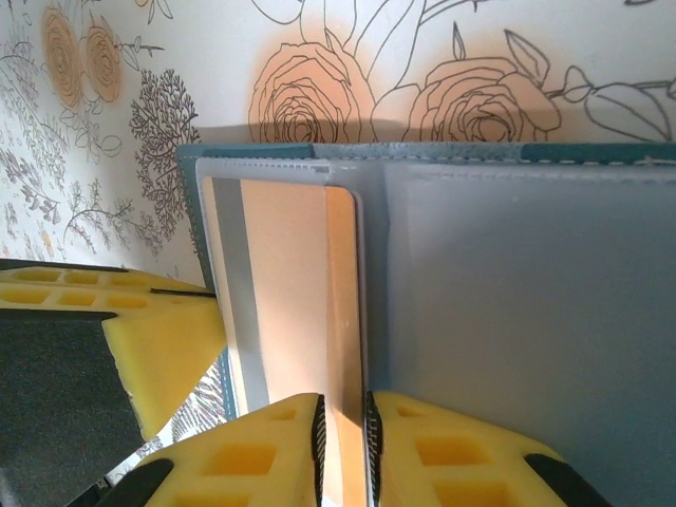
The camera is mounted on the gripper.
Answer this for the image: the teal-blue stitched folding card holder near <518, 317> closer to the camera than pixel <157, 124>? Yes
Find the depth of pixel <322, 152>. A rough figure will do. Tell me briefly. Approximately 4 inches.
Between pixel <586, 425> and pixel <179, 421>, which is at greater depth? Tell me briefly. Looks like pixel <179, 421>.
